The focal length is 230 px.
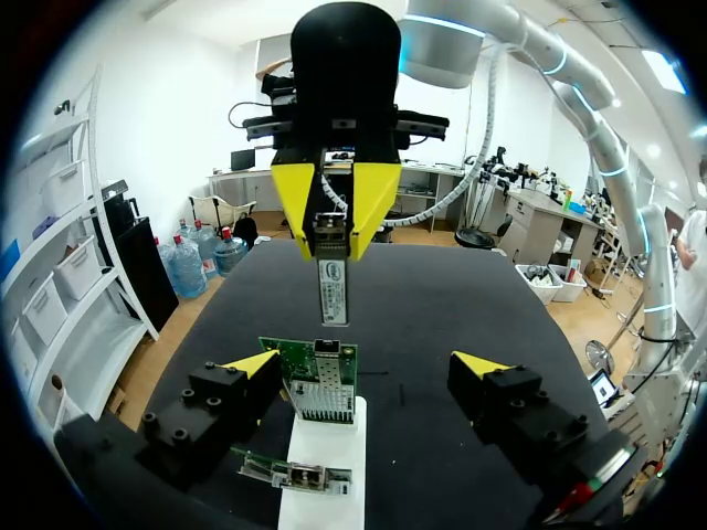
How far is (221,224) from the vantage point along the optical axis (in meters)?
1.704

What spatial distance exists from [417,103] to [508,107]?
121.4 centimetres

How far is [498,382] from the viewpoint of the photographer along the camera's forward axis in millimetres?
64

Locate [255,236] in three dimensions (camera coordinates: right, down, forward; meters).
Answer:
(-0.987, -0.301, 1.938)

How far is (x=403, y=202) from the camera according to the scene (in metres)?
2.696

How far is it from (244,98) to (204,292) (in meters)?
2.465

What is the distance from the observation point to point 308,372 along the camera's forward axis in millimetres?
155

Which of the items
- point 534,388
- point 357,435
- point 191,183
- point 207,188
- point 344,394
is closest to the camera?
point 534,388

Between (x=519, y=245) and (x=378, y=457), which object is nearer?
(x=378, y=457)

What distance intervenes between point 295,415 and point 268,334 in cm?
14.5

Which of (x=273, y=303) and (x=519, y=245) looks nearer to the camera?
(x=273, y=303)

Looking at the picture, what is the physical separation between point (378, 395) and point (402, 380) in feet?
0.130

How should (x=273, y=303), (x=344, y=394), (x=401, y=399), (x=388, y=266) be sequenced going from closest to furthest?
(x=344, y=394) → (x=401, y=399) → (x=273, y=303) → (x=388, y=266)

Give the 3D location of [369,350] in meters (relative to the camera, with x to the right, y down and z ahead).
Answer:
(0.007, 0.114, 0.315)

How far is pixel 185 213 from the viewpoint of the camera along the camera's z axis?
178.2cm

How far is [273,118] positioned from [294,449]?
0.298 meters

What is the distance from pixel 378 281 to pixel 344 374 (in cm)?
31.1

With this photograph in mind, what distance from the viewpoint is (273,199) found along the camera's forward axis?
9.539 feet

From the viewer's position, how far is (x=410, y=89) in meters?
2.055

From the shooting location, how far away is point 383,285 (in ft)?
1.467

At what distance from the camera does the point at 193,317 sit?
126.4cm

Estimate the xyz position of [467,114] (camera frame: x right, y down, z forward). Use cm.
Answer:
(125.0, -188.2, 214.0)

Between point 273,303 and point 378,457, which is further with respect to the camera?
point 273,303
